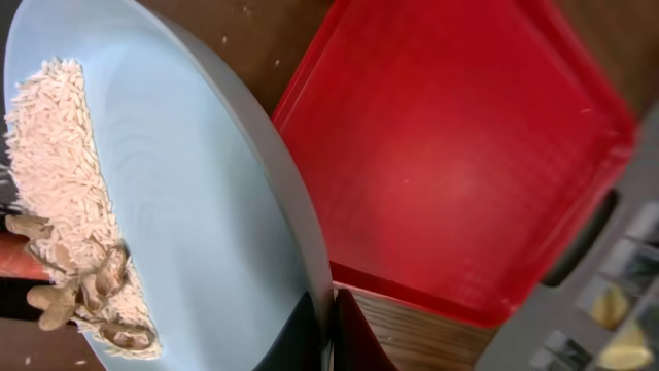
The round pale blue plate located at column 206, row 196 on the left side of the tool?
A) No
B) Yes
B
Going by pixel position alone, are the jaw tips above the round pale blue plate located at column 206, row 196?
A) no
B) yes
A
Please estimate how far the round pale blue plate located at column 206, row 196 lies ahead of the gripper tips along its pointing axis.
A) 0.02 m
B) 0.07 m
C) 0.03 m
C
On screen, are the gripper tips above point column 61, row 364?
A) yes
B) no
A
